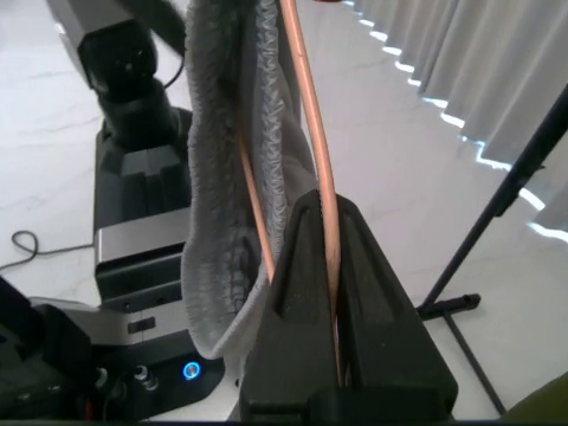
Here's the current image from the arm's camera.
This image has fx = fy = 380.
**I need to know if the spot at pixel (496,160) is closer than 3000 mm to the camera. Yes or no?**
yes

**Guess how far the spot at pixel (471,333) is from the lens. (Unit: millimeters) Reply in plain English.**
Measured from the camera, the spot at pixel (471,333) is 1099 mm away.

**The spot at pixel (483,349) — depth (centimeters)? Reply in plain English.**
In camera coordinates, the spot at pixel (483,349) has a depth of 106.5 cm.

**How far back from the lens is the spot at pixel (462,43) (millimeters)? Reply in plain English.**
From the viewpoint of this photo, the spot at pixel (462,43) is 1669 mm away.

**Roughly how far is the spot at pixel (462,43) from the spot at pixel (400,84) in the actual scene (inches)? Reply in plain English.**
A string stretched from the spot at pixel (462,43) to the spot at pixel (400,84) would measure 14.9 in.

